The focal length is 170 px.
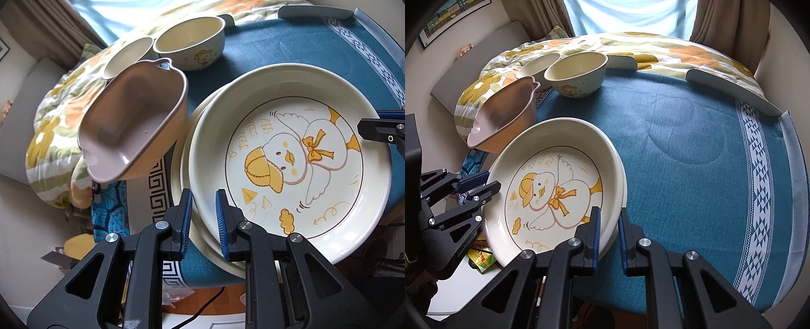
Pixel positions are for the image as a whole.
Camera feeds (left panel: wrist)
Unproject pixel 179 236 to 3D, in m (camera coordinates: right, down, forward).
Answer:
(-0.011, 0.035, 0.075)

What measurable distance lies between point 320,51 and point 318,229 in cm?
26.9

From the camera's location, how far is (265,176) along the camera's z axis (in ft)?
0.43

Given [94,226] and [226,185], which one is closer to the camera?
[226,185]

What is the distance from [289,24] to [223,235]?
38.0cm

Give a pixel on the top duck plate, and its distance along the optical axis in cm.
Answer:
[293,160], 12.5 cm

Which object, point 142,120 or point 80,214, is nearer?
point 142,120

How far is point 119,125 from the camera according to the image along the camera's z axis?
0.23m

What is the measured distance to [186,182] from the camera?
0.430 feet

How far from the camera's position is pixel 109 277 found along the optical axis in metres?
0.04

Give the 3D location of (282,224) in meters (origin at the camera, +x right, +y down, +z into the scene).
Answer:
(0.062, 0.048, 0.113)

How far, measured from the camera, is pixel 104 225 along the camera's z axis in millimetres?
190

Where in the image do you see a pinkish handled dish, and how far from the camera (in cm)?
[131,126], 22.8 cm

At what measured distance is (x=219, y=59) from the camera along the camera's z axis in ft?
0.73

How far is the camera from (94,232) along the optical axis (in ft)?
0.58

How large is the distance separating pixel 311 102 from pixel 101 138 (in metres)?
0.27

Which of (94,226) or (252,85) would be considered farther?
(94,226)

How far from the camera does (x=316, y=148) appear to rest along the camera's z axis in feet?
0.39

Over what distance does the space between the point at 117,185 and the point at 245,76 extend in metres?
0.21
